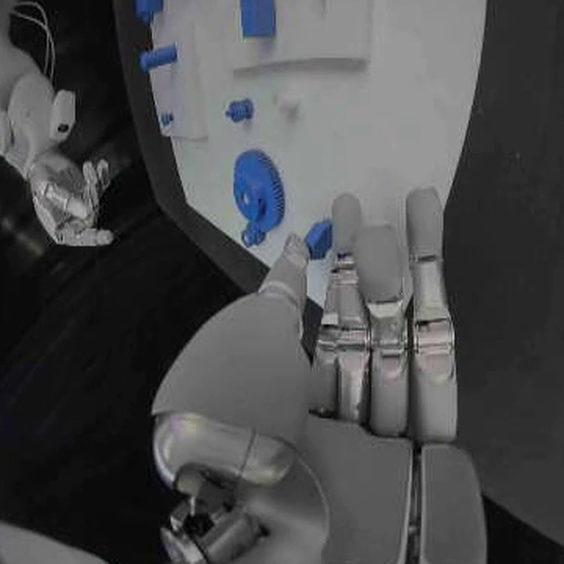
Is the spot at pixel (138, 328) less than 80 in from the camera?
Yes.

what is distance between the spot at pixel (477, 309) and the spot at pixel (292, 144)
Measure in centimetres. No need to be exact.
Around 17 cm, point to point.

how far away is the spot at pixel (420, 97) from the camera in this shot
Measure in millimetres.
It's roughly 80 mm from the lens.

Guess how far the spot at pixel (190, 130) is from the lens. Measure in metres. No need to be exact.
About 0.23 m from the camera.

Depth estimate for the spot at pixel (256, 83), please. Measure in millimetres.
Depth: 146 mm.

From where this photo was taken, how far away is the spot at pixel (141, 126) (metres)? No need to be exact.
Close to 0.44 m.

